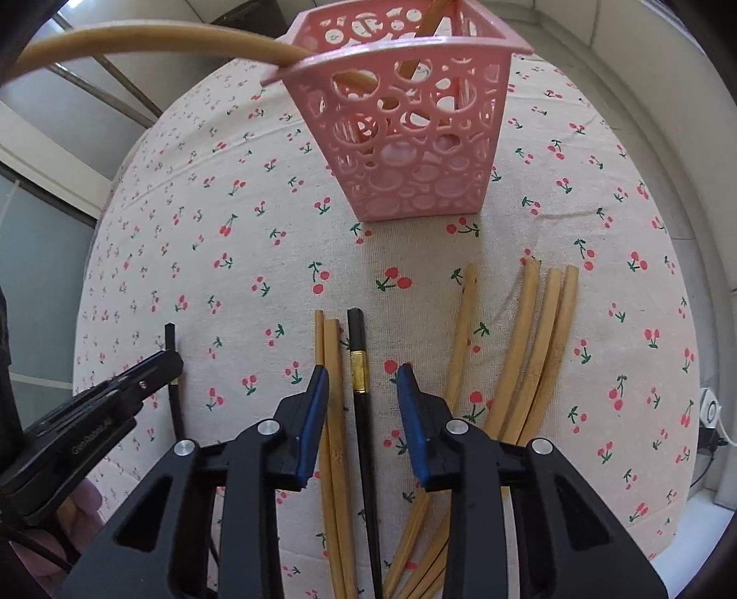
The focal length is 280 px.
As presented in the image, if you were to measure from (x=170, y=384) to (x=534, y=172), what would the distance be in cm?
27.6

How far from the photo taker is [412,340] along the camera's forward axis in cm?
13.4

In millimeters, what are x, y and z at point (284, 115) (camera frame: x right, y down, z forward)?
(-69, -164, 201)

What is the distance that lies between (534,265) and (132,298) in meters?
0.31

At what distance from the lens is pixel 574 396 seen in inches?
4.19

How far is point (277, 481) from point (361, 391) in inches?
2.73

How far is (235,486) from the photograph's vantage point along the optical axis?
5.4 centimetres

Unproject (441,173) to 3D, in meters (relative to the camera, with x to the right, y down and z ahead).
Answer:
(0.033, -0.056, 0.109)

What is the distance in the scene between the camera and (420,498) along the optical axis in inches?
4.37

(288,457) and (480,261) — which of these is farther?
(480,261)

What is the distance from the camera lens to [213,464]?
0.211ft

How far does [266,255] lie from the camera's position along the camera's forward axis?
0.17 meters

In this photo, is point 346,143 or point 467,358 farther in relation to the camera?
point 467,358

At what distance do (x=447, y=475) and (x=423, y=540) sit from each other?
0.09 meters

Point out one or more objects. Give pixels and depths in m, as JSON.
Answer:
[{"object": "pink perforated basket", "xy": [415, 138], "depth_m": 0.089}]

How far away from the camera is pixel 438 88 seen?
0.07m

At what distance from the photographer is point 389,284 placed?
0.471ft

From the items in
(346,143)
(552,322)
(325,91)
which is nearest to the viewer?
(325,91)
